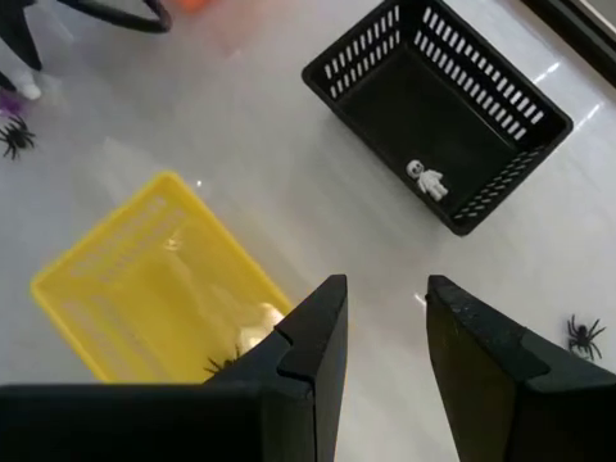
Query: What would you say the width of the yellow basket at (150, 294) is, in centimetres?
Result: 11.2 cm
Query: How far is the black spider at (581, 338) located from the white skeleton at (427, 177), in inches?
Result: 6.5 in
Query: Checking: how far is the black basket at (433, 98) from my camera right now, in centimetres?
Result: 33.2 cm
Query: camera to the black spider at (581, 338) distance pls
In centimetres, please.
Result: 30.8 cm
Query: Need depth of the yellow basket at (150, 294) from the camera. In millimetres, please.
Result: 305 mm
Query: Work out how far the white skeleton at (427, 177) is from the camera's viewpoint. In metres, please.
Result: 0.312 m
